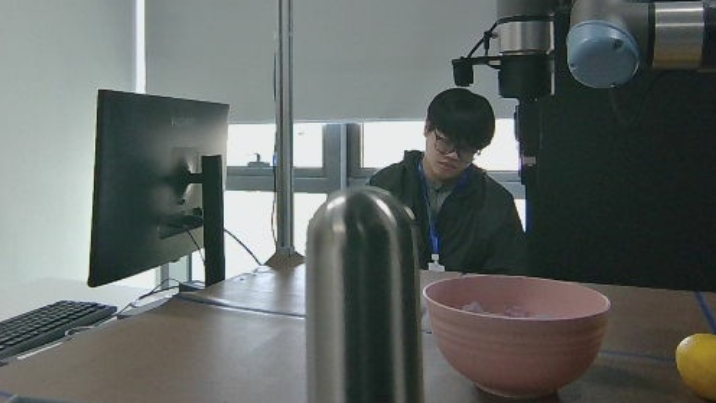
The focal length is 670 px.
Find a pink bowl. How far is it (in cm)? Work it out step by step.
Location: (526, 335)
Edges: (433, 333), (601, 339)
Apparent span = sqrt((601 - 433)**2 + (339 - 333)**2) = 168 px
Physical span ~ 16.3 cm
Distance = focal length * physical span / apparent span = 670 * 16.3 / 168 = 65.0 cm
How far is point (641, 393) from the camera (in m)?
0.70
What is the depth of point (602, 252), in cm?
206.0
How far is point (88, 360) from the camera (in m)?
0.82
